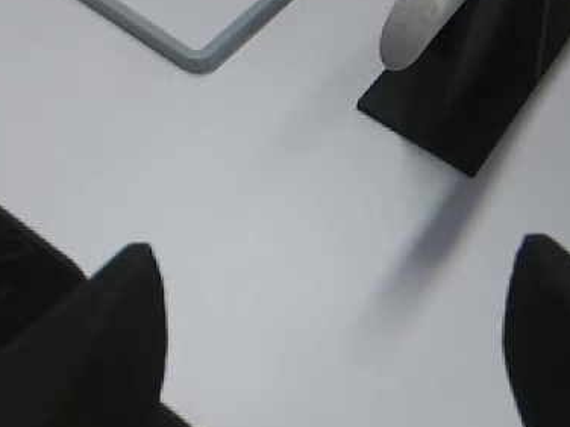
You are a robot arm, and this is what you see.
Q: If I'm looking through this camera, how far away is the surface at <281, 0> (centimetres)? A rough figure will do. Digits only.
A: 45
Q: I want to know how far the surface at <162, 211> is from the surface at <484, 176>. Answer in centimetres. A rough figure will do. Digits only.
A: 17
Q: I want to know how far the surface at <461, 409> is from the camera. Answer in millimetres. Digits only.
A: 339
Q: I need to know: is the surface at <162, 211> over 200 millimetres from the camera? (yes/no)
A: yes
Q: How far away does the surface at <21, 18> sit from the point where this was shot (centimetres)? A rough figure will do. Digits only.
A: 44
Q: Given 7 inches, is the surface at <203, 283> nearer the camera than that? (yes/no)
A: no
